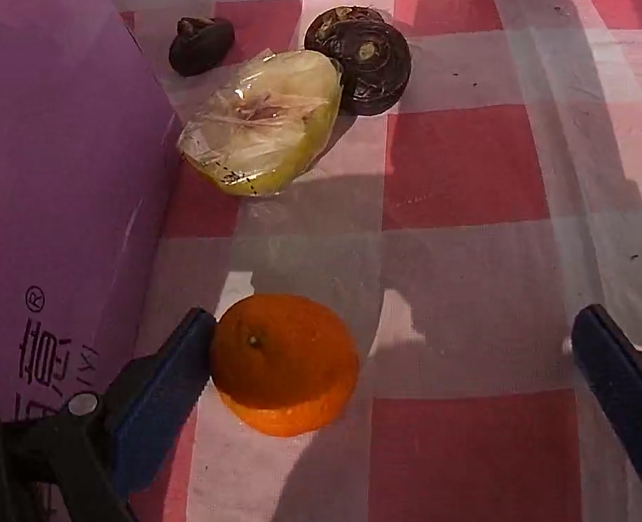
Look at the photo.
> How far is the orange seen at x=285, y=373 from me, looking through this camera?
9.7 cm or so.
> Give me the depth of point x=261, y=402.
Roughly 9.8 cm.
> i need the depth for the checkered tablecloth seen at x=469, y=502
It's roughly 9.7 cm from the lens.
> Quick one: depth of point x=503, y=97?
15.5 cm, roughly.
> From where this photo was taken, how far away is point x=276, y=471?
Around 11.7 cm.
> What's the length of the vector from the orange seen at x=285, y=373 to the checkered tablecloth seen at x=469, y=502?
Around 6.0 cm.
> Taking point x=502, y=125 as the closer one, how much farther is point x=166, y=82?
Point x=166, y=82 is farther by 8.1 cm.
